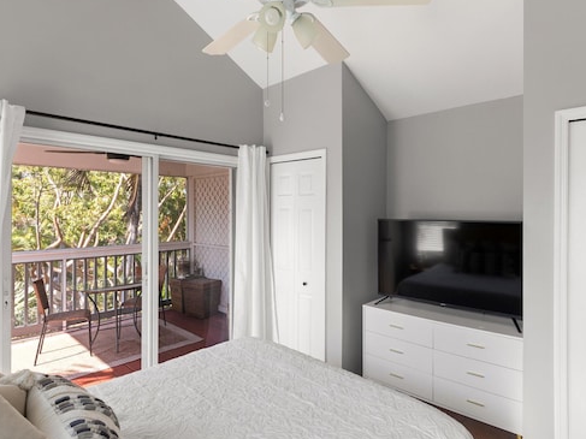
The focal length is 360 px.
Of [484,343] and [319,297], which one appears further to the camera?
[319,297]

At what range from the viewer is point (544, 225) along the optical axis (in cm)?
196

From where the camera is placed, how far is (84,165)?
9.27 ft

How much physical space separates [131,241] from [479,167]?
2960 mm

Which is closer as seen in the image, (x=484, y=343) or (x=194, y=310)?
(x=484, y=343)

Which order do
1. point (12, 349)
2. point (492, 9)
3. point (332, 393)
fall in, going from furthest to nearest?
point (12, 349), point (492, 9), point (332, 393)

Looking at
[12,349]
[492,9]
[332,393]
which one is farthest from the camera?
[12,349]

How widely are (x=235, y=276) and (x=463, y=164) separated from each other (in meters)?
2.37

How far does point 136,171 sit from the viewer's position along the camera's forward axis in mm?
3047

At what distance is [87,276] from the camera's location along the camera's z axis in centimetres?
291

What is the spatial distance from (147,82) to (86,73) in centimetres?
43

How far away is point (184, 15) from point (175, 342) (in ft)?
9.43

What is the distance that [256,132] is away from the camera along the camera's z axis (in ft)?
12.2

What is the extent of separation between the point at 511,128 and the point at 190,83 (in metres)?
2.72

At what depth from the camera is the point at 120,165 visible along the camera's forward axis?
9.75 ft

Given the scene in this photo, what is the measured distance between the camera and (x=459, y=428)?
4.67 feet

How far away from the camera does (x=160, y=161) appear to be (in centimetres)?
316

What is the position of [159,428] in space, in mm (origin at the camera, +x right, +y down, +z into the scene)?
(-525, 832, 1466)

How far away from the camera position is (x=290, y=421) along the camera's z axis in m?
1.48

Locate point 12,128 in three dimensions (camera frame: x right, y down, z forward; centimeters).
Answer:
(-166, -55, 228)

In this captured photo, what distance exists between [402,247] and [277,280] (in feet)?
4.30

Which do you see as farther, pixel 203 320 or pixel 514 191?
pixel 203 320

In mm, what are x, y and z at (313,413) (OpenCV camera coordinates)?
(92, 830, 1526)
